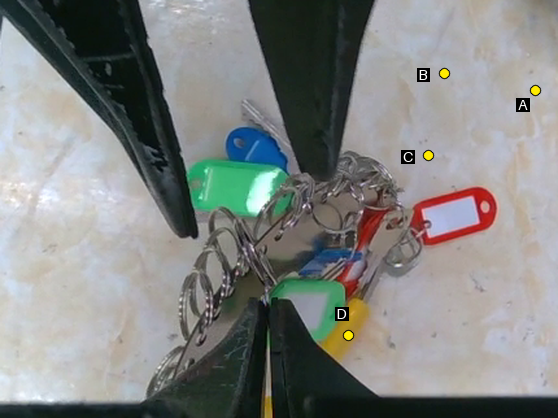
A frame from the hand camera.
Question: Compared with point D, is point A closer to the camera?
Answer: Nope.

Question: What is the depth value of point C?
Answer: 0.248 m.

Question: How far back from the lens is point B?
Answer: 0.252 m.

